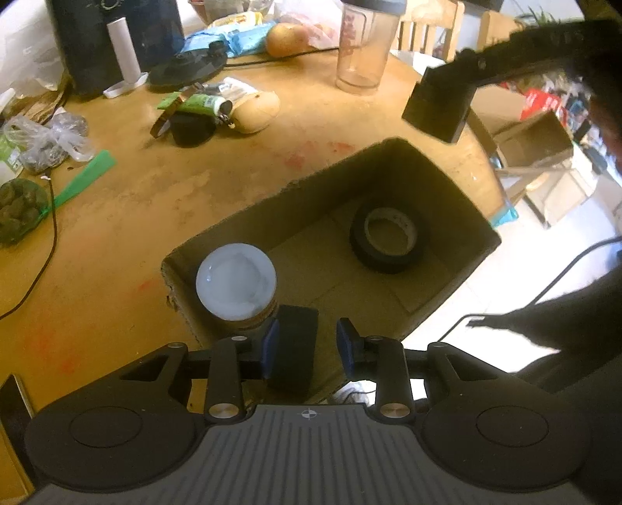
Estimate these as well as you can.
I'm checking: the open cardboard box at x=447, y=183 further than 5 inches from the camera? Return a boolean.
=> True
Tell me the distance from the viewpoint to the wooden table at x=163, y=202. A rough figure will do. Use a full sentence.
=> The wooden table at x=163, y=202 has a depth from the camera of 11 inches.
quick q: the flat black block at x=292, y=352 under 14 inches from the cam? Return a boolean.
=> True
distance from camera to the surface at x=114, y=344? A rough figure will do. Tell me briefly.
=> The surface at x=114, y=344 sits 9 inches from the camera.
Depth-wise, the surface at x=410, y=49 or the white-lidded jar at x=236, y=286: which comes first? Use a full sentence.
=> In the comparison between the surface at x=410, y=49 and the white-lidded jar at x=236, y=286, the closer to the camera is the white-lidded jar at x=236, y=286.
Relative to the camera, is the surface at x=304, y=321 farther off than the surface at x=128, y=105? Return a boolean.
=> False
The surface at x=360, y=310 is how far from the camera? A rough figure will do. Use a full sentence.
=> The distance from the camera to the surface at x=360, y=310 is 10 inches.
